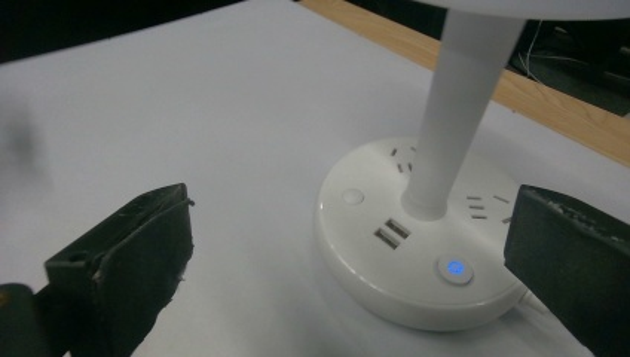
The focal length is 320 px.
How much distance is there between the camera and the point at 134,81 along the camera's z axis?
335mm

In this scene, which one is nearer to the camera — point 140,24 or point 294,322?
point 294,322

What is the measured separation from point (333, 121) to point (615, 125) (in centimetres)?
25.7

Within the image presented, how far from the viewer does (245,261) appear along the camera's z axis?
18.9cm

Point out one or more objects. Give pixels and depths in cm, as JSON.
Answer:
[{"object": "stem", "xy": [462, 97], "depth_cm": 11.7}, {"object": "lit blue button", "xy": [455, 268], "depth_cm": 14.7}]

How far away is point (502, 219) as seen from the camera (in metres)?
0.17

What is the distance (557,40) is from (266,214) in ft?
6.75

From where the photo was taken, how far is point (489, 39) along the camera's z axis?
10.0cm

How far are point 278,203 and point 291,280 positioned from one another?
5.7 cm

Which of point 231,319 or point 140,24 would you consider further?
point 140,24

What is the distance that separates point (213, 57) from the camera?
0.36 metres

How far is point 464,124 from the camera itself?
0.410 ft

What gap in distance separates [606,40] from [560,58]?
175 millimetres

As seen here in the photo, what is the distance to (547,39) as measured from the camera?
66.27 inches

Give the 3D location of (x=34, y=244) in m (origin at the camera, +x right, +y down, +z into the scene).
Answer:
(-0.176, 0.042, 0.202)

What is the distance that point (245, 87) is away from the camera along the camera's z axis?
319 millimetres

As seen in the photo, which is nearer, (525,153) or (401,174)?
(401,174)

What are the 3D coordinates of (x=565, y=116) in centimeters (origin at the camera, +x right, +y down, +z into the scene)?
(23.6, -5.8, 30.2)
